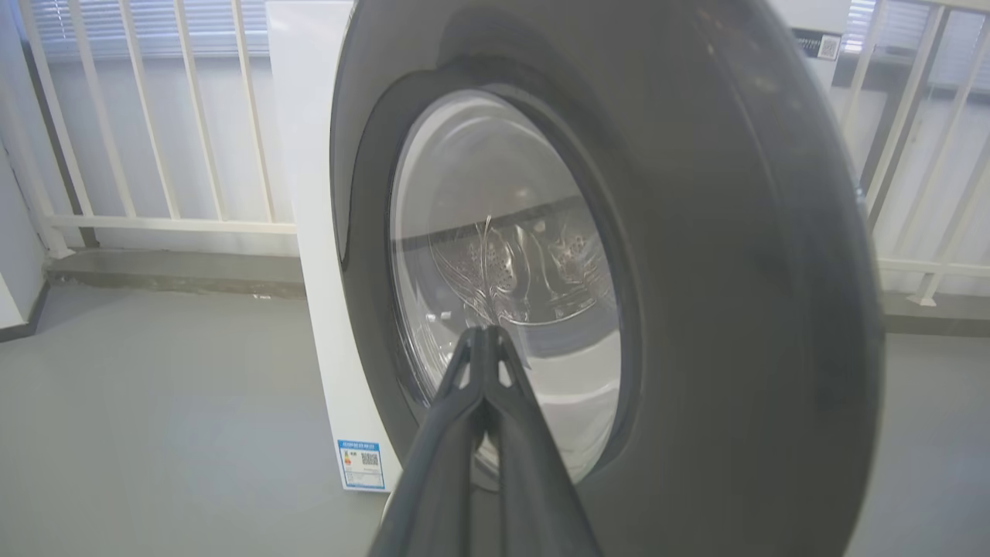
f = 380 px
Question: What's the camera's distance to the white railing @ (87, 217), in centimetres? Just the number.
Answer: 116.4

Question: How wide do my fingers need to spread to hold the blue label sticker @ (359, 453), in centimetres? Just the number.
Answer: 6.3

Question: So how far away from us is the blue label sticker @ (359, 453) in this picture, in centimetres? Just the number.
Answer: 58.8

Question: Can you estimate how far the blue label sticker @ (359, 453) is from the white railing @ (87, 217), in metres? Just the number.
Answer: 1.304

